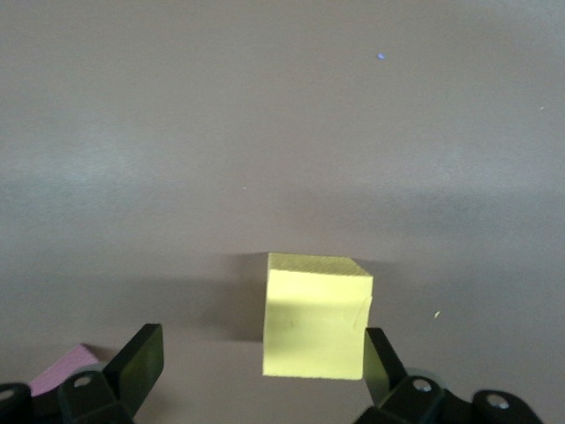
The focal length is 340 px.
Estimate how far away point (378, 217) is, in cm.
25.5
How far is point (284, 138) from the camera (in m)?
0.247
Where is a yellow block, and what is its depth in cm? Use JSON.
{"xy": [319, 295], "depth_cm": 19.5}
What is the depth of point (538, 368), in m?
0.270
